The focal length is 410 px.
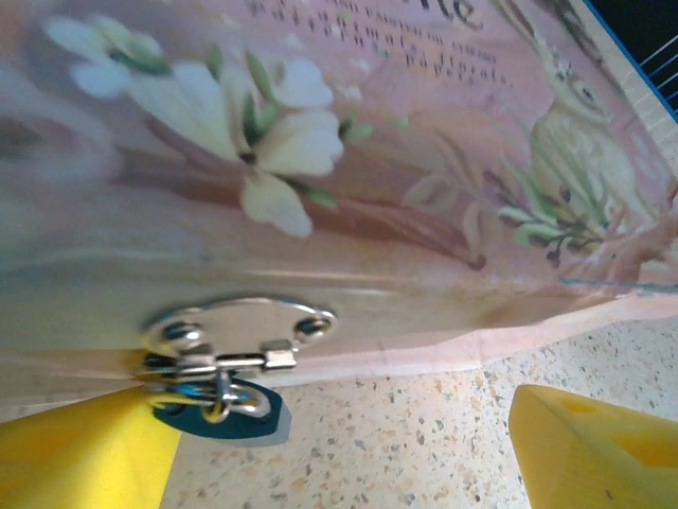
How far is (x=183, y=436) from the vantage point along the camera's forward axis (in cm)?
10.7

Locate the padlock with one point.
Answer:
[234,416]

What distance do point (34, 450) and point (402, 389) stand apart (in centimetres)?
10.6

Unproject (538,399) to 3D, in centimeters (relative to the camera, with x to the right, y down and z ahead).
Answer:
(3.9, 2.9, 8.1)

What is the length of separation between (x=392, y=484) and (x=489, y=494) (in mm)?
39

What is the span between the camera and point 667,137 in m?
0.410

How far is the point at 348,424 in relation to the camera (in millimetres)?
129

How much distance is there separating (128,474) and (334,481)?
65mm

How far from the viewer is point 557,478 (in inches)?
2.93

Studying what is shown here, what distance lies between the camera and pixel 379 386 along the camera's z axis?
14.0 cm

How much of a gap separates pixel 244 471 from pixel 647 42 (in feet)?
2.140

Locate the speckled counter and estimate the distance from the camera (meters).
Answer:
[424, 424], 0.141 meters

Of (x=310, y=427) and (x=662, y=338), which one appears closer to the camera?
(x=310, y=427)

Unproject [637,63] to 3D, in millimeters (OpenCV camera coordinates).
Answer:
(373, -239, 510)

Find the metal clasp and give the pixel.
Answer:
(238, 329)

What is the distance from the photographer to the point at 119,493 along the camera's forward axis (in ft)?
0.230

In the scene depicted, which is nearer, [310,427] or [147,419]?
[147,419]

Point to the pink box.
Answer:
(318, 159)

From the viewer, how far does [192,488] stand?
103 millimetres

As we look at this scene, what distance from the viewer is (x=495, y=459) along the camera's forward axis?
0.484ft

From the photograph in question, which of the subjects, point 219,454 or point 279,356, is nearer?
point 279,356
